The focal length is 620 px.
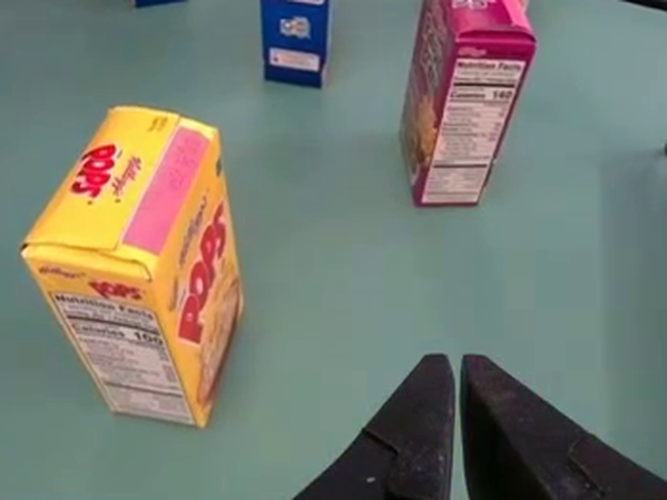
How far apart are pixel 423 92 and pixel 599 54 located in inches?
9.54

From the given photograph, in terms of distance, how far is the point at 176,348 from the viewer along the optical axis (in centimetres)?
23.3

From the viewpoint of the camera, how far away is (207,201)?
0.797 ft

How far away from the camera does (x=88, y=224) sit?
0.204m

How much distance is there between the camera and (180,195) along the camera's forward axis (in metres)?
0.219

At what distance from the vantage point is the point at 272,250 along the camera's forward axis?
0.360 metres

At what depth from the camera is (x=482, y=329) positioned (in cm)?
33.3

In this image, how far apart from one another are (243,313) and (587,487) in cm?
28.3

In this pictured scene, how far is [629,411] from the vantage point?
304mm

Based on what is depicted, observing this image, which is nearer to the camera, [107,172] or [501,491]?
[501,491]

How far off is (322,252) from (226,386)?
0.096 meters

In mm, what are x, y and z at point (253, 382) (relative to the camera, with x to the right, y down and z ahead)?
(-38, 65, 308)

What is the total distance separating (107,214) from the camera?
0.206 m

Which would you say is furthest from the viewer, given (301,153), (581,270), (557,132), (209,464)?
(557,132)

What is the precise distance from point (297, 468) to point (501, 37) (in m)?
0.225

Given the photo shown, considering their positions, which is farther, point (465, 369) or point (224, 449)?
point (224, 449)

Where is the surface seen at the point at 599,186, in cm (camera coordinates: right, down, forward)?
(18.2, -4.4, 40.9)

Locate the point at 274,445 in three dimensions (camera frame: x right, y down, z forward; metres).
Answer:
(-0.027, 0.091, 0.288)

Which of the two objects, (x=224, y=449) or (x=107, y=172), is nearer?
(x=107, y=172)

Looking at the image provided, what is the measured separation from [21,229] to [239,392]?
6.19 inches

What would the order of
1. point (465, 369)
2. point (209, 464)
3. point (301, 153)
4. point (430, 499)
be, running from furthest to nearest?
point (301, 153)
point (209, 464)
point (465, 369)
point (430, 499)

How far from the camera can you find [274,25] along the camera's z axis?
42.2cm

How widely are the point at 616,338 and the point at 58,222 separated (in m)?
0.281
